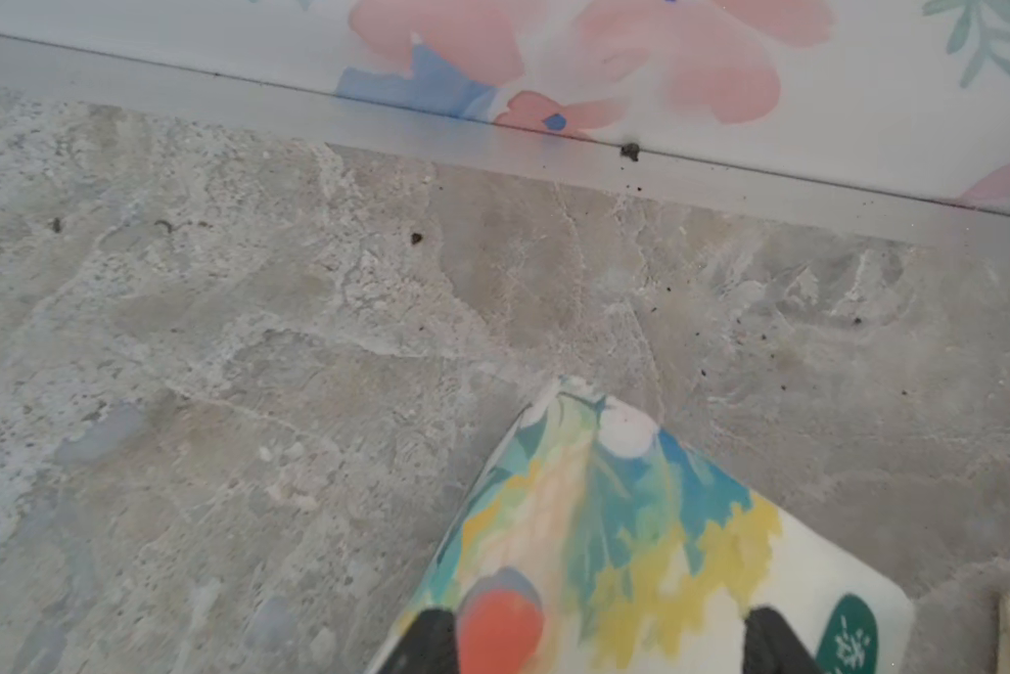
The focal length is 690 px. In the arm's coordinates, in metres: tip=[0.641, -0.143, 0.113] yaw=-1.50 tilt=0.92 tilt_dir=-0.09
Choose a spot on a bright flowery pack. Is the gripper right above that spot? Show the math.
Bright flowery pack: at (624, 524)
Going straight down, the gripper lands at: (570, 626)
Gap right in the picture ≈ 0.009 m
Gap up in the picture ≈ 0.015 m
Picture right, in the arm's axes = (cos(yaw), sin(yaw)) = (cos(-1.50), sin(-1.50)) = (0.071, -0.997)
Picture up, in the arm's axes = (-sin(yaw), cos(yaw)) = (0.997, 0.071)
Move = gap right · picture right + gap up · picture up = 0.009 · (0.071, -0.997) + 0.015 · (0.997, 0.071) = (0.016, -0.008) m
Target = tip + move = (0.641, -0.143) + (0.016, -0.008) = (0.657, -0.151) m
Distance to move = √(0.016² + (-0.008)²) = 0.018 m
Lined up (within 0.02 m)? 0.018 < 0.02, so yes
